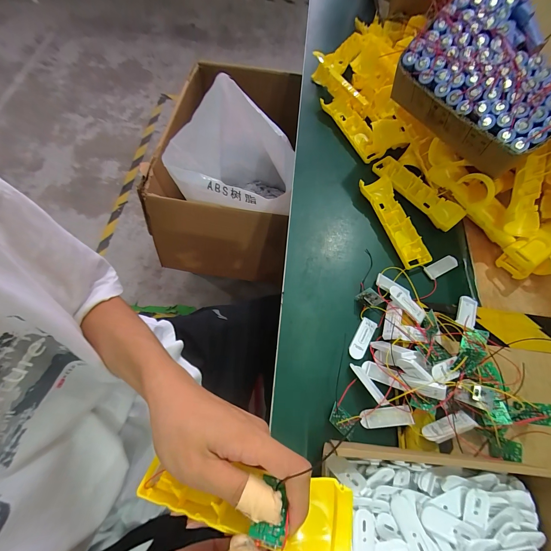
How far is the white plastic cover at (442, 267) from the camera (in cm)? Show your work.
Endpoints: (426, 274), (456, 259)
Real size ≈ 5.1 cm
Size in the image = √((456 − 426)² + (274 − 259)²) = 34 px
Focal length ≈ 260 px
Depth = focal length × real size ÷ size in the image = 260 × 5.1 ÷ 34 = 39.0 cm
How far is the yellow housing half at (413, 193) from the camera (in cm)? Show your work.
Endpoints: (383, 158), (456, 223)
Real size ≈ 16.3 cm
Size in the image = √((456 − 383)² + (223 − 158)²) = 98 px
Depth = focal length × real size ÷ size in the image = 260 × 16.3 ÷ 98 = 43.2 cm
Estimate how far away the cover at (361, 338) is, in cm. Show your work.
Endpoints: (371, 320), (352, 359)
Real size ≈ 5.7 cm
Size in the image = √((371 − 352)² + (359 − 320)²) = 43 px
Depth = focal length × real size ÷ size in the image = 260 × 5.7 ÷ 43 = 34.5 cm
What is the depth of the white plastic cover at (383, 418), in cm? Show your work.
Endpoints: (359, 420), (412, 415)
Real size ≈ 6.2 cm
Size in the image = √((412 − 359)² + (420 − 415)²) = 53 px
Depth = focal length × real size ÷ size in the image = 260 × 6.2 ÷ 53 = 30.4 cm
